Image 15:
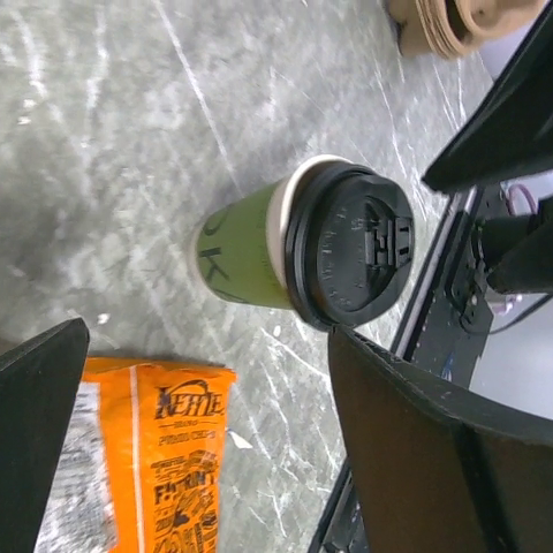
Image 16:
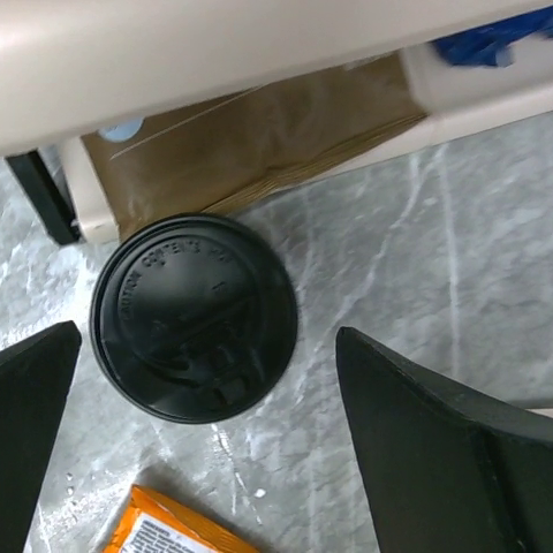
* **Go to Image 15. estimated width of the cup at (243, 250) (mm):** 116
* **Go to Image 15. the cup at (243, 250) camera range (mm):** 248
